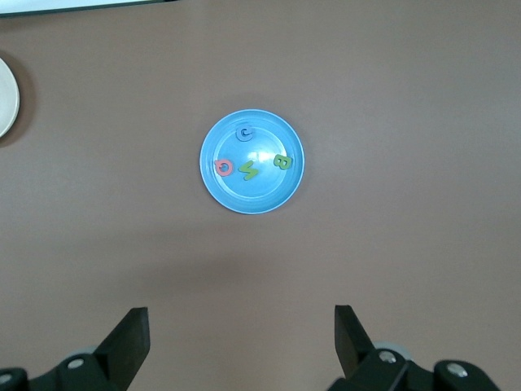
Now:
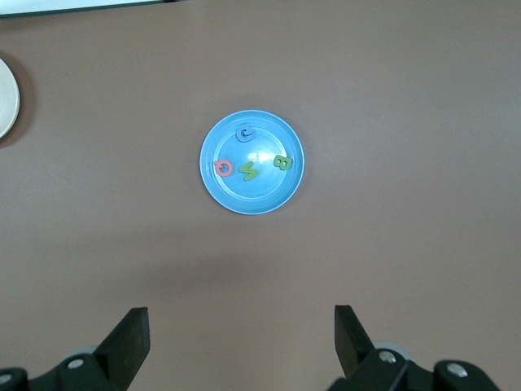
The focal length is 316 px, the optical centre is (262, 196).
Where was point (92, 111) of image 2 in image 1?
[92, 110]
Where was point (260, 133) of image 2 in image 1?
[260, 132]
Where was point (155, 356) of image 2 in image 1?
[155, 356]
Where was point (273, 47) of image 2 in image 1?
[273, 46]
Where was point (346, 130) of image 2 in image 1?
[346, 130]
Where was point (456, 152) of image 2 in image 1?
[456, 152]
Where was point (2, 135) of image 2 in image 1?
[2, 134]
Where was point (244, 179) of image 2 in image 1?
[244, 179]
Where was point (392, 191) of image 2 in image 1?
[393, 191]
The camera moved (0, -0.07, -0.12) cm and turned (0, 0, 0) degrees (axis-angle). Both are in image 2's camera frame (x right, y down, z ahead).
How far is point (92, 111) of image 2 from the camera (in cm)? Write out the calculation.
Same point in image 1: (92, 110)
Lens distortion: small
With the camera's turn undone = (92, 110) rotated by (0, 0, 0) degrees = (92, 110)
Shift in y = 110 − 111 = -1 px, too small to triangulate
Estimated depth ≈ 62.0 cm
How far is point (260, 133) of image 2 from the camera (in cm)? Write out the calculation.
Same point in image 1: (260, 132)
Lens distortion: small
With the camera's turn undone = (260, 132) rotated by (0, 0, 0) degrees = (260, 132)
Shift in y = 132 − 133 = -1 px, too small to triangulate
Estimated depth ≈ 61.5 cm
